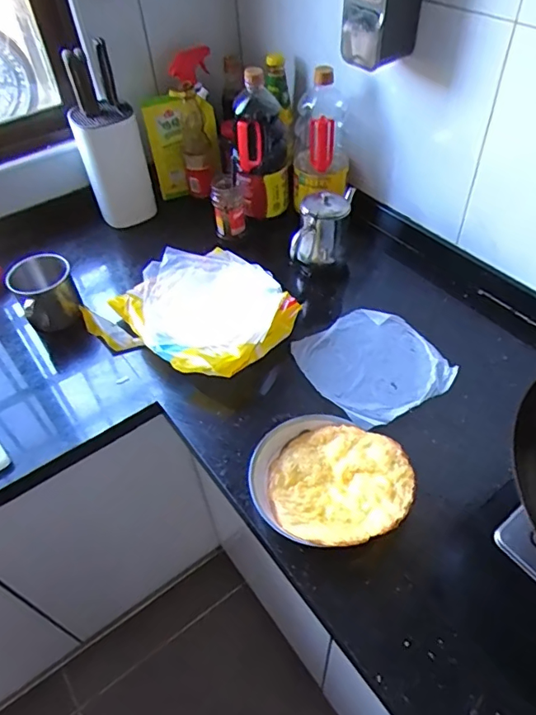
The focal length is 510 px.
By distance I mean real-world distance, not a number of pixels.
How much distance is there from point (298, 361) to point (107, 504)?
0.643m

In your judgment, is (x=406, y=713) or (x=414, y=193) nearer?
(x=406, y=713)

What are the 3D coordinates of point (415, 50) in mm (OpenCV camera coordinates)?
(238, -495, 821)

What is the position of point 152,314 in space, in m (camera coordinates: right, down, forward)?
(-0.196, -0.073, 0.867)

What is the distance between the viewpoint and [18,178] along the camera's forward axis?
1.050 meters

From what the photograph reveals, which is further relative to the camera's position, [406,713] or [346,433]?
[346,433]

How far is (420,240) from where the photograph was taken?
1018mm

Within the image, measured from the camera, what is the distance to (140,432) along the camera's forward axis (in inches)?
45.12

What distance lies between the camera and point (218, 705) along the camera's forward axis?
1235 mm

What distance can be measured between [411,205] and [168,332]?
539 mm

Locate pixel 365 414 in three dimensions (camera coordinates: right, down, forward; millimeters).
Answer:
(146, 86, 759)

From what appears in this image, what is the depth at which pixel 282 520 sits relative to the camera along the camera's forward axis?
2.056 feet

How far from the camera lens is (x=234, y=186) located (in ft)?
3.129

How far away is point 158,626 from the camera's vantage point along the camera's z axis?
1270 millimetres

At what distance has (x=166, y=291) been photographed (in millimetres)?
914

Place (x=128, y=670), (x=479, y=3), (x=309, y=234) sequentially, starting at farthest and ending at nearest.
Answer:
1. (x=128, y=670)
2. (x=309, y=234)
3. (x=479, y=3)

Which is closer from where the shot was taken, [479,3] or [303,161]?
[479,3]

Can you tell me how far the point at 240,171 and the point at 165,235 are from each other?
289mm

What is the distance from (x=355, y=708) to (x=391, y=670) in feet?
2.689

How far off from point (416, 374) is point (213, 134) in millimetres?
726

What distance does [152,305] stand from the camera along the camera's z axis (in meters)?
0.890

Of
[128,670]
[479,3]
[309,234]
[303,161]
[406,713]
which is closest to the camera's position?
[406,713]

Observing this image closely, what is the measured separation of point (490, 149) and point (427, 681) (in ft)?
2.436
